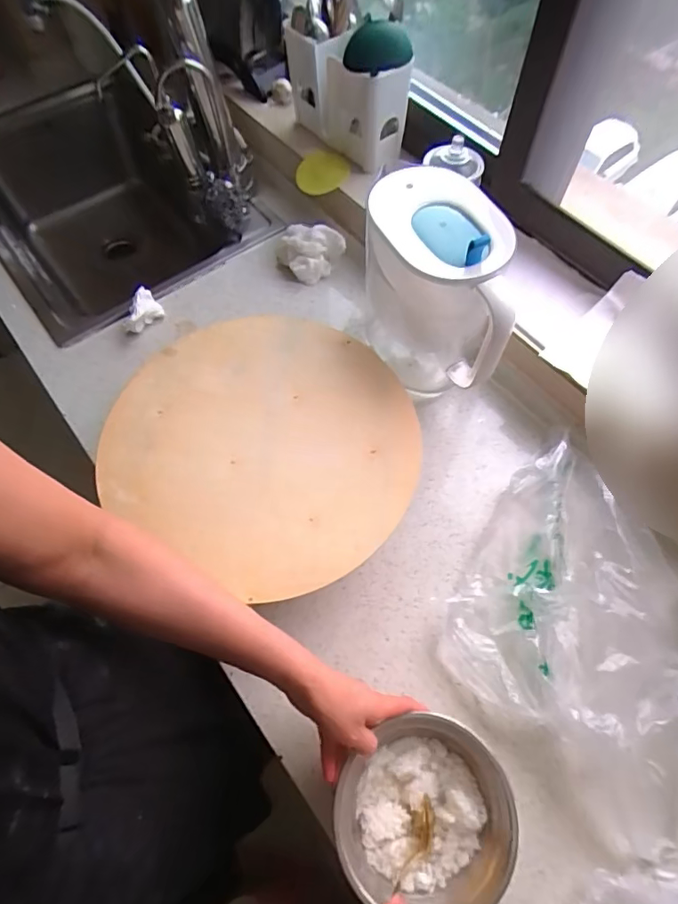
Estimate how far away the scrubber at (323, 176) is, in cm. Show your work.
Opposite edges: (295, 173), (350, 173)
Actual span ~ 9.2 cm
Span in pixels = 350 - 295 = 55 px
Focal length ~ 500 px
Distance from the camera = focal length * actual span / span in pixels = 500 * 9.2 / 55 = 83.6 cm
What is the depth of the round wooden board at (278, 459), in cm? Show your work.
Opposite edges: (96, 459), (422, 459)
Actual span ~ 38.4 cm
Span in pixels = 422 - 96 = 326 px
Distance from the camera = focal length * actual span / span in pixels = 500 * 38.4 / 326 = 58.9 cm
